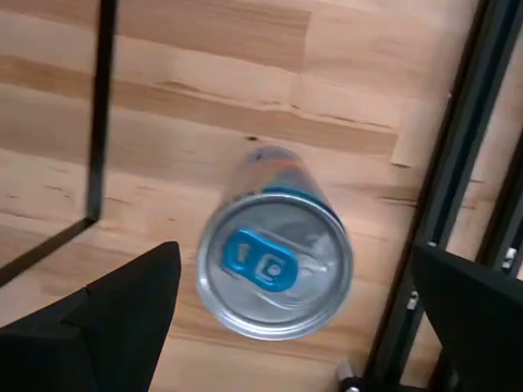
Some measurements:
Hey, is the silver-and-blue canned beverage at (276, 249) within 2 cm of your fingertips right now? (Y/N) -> Y
